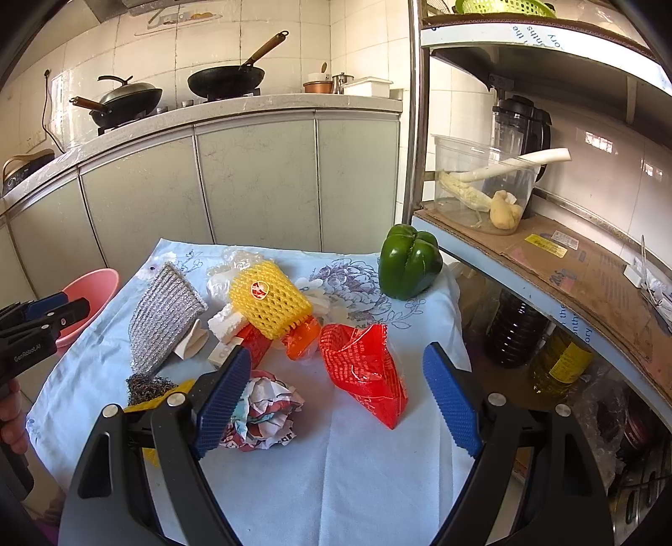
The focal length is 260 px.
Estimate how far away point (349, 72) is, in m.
1.00
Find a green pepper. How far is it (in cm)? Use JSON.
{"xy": [411, 262], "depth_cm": 28.0}
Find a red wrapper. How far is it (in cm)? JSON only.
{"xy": [358, 359], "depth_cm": 18.4}
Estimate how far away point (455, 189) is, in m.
0.47
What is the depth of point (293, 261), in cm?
38.5
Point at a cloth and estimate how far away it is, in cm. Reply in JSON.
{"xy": [351, 480], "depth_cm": 14.8}
